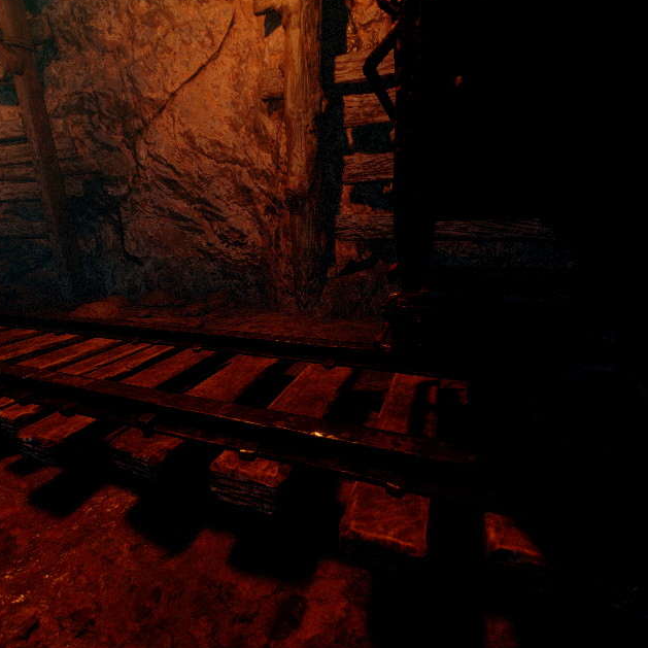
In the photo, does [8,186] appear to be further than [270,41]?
Yes

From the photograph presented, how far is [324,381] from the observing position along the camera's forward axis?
1488mm

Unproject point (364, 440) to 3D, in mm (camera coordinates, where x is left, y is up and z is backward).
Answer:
(-113, -327, -929)

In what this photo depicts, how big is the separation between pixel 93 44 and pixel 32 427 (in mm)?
5090

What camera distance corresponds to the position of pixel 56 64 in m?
4.28

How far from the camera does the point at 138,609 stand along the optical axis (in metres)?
0.90

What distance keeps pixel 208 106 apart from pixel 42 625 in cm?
438

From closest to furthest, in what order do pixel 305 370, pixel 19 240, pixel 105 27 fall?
1. pixel 305 370
2. pixel 105 27
3. pixel 19 240

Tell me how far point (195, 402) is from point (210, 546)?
460mm

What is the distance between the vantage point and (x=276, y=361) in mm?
1747

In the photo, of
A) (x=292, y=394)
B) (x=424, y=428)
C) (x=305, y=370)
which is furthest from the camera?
(x=305, y=370)

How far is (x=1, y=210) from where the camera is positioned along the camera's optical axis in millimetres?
5280

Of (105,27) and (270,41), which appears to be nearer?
(270,41)

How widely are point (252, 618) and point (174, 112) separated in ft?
15.1

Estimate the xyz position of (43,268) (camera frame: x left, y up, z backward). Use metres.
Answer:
(4.81, 0.96, -5.63)

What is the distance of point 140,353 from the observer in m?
1.89

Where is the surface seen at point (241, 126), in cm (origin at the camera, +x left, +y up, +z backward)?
(94, 224, -372)

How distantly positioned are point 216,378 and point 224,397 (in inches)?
7.8

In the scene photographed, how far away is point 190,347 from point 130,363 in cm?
32

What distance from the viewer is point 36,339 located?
7.26ft

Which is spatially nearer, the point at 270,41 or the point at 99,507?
the point at 99,507

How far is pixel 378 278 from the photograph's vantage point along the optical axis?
3.40 metres

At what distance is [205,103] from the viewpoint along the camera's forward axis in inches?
147
